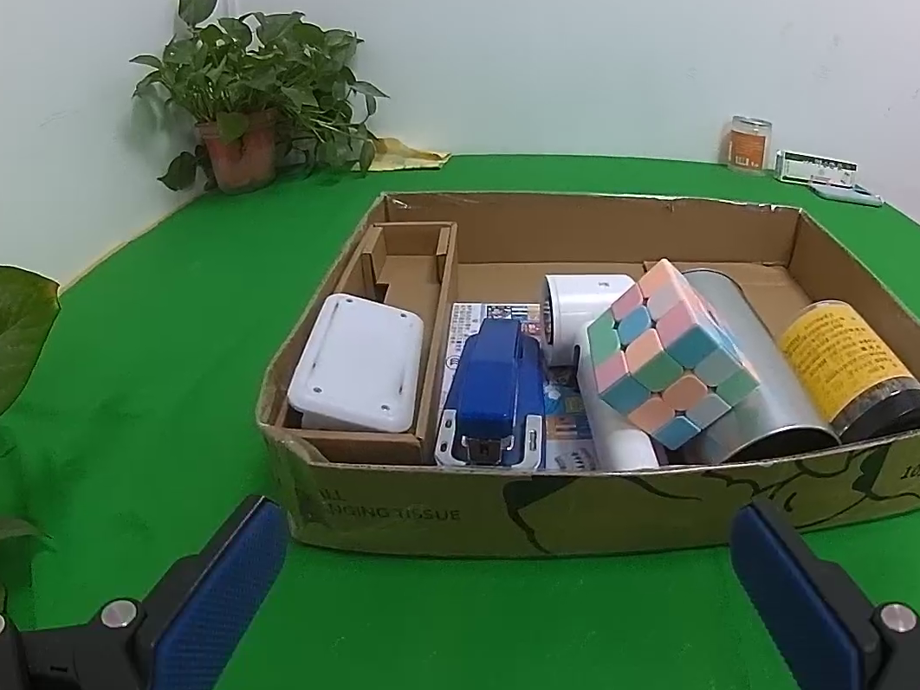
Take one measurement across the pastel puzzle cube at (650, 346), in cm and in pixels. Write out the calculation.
Real size ≈ 7.6 cm
Opposite edges: (614, 303), (712, 421)
Apparent size = √((712 − 614)² + (421 − 303)²) = 153 px
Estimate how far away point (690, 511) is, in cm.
24.1
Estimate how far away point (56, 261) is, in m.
0.556
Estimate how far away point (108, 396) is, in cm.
36.8
